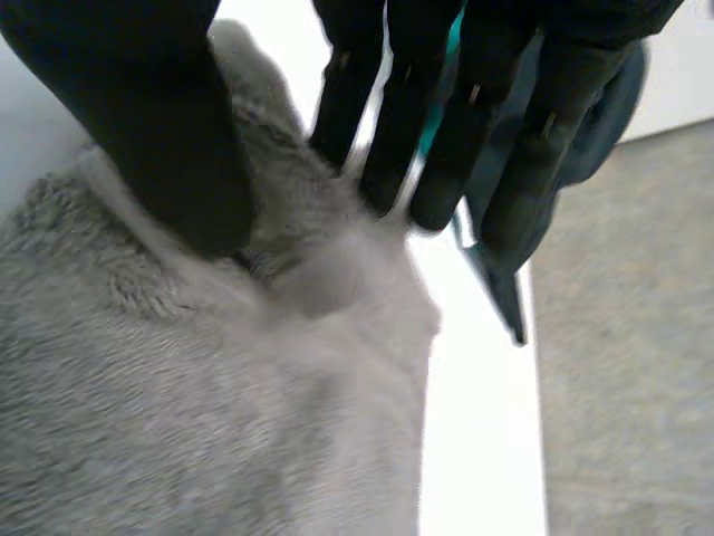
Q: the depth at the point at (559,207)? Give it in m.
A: The camera is 0.798m from the point at (559,207).
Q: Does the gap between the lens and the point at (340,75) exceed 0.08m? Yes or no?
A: yes
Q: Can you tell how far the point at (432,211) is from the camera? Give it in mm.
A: Estimated at 141mm.
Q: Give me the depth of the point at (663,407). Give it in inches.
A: Its depth is about 22.1in.
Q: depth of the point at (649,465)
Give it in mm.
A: Somewhere near 541mm.
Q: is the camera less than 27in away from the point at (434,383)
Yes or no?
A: yes
